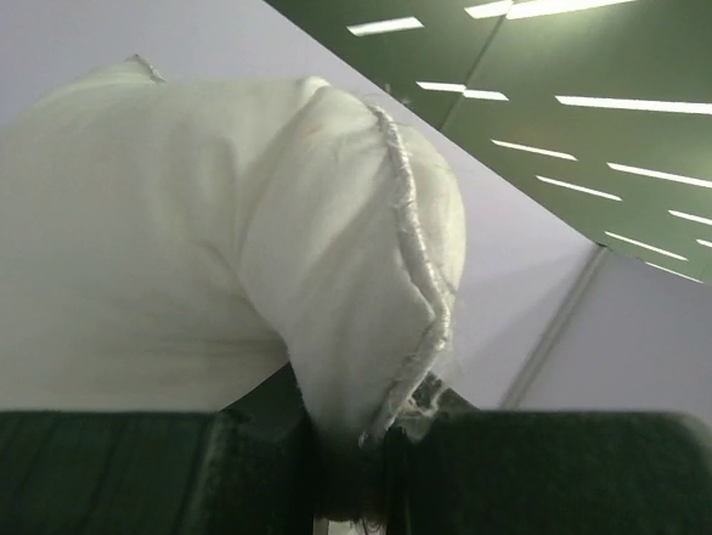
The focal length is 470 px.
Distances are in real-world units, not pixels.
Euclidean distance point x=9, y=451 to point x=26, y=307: 11.4 centimeters
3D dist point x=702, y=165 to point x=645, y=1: 31.6 centimeters
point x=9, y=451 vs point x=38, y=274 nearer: Point x=9, y=451
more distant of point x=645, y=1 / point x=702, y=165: Point x=702, y=165
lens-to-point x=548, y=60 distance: 64.9 centimeters
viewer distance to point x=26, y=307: 12.7 centimeters
